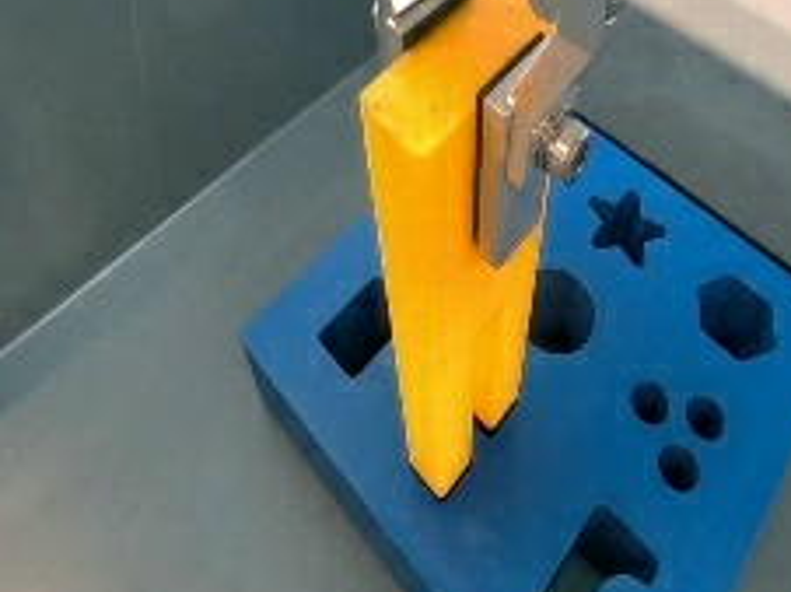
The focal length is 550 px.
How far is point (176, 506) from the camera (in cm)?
28.8
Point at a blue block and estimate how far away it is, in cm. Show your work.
Pixel: (582, 572)
Endpoints: (393, 574), (790, 275)
Apparent size = √((790 - 393)² + (574 - 275)²) = 497 px
Actual size ≈ 24.5 cm
Depth = focal length · actual size / apparent size = 550 · 24.5 / 497 = 27.1 cm
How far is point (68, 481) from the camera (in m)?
0.293
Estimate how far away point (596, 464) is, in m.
0.249
